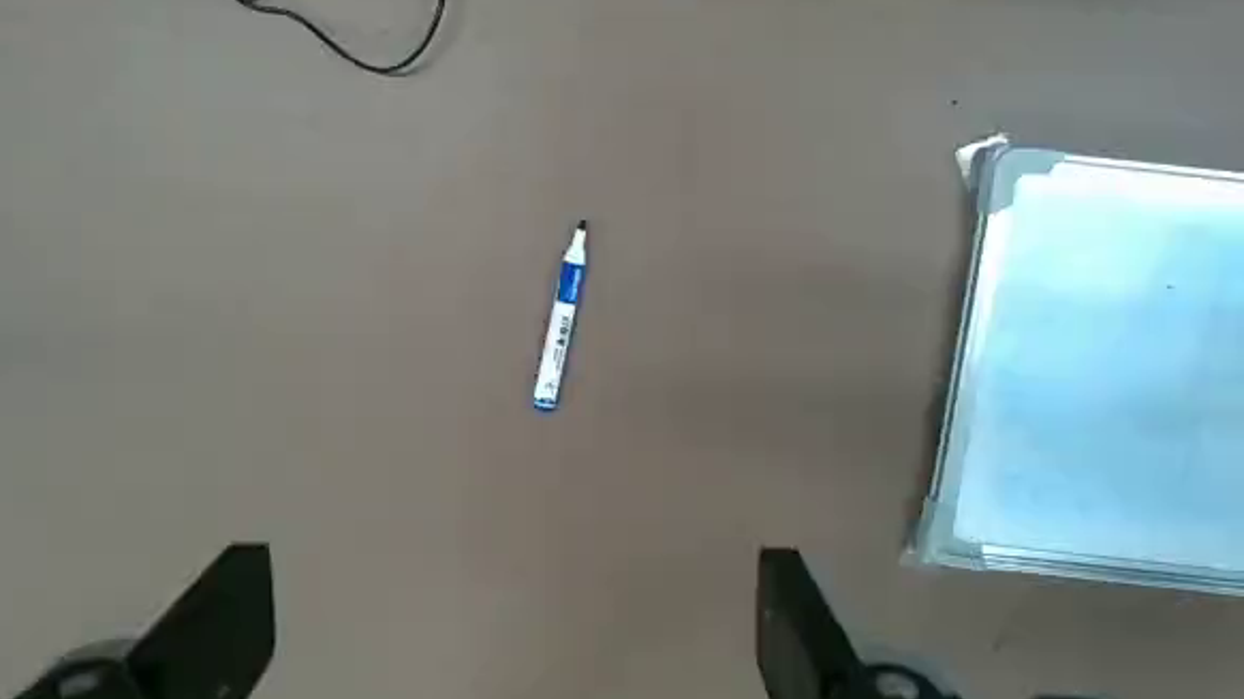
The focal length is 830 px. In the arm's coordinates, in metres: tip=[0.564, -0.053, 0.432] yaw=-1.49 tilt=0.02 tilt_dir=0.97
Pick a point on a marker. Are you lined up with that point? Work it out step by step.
Marker: pixel (561, 321)
Going straight down, the gripper lands at: (572, 296)
Offset right in the image ≈ -0.007 m
Offset up in the image ≈ -0.017 m
Image right, in the arm's axes = (cos(yaw), sin(yaw)) = (cos(-1.49), sin(-1.49)) = (0.081, -0.997)
Image up, in the arm's axes = (-sin(yaw), cos(yaw)) = (0.997, 0.081)
Move = offset right * image right + offset up * image up = -0.007 * (0.081, -0.997) + (-0.017) * (0.997, 0.081) = (-0.018, 0.006) m
Target = tip + move = (0.564, -0.053) + (-0.018, 0.006) = (0.546, -0.047) m
Distance to move = sqrt((-0.018)^2 + 0.006^2) = 0.019 m
Lined up (within 0.02 m)? 0.019 < 0.02, so yes
